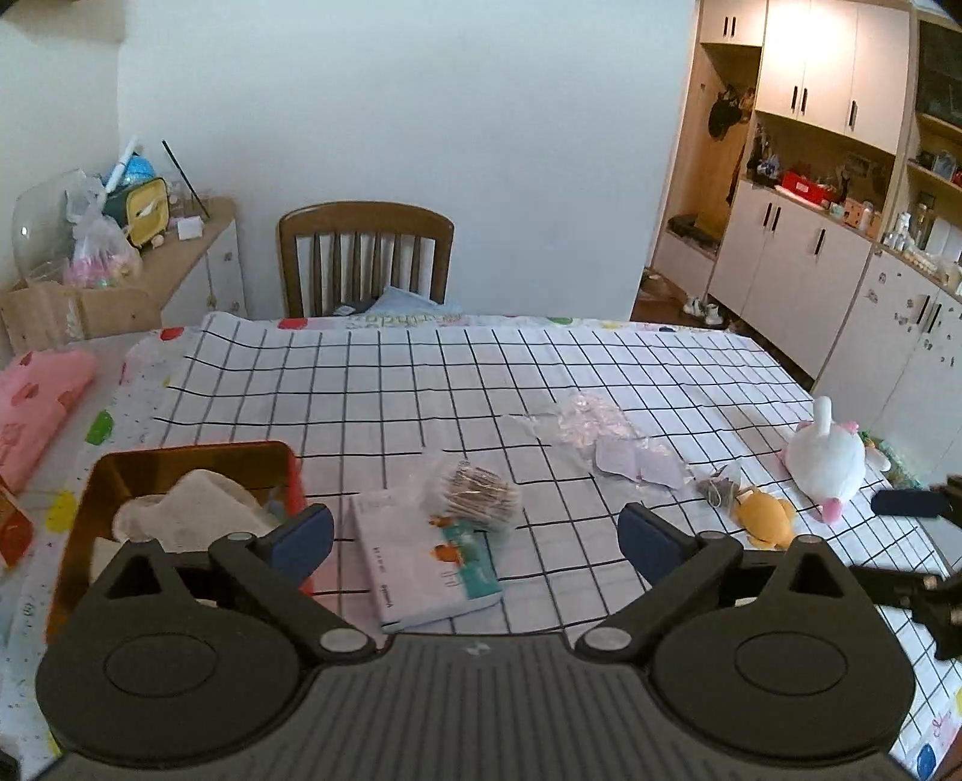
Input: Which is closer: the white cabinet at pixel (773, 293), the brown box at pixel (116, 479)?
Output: The brown box
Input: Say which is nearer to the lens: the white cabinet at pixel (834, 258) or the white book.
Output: The white book
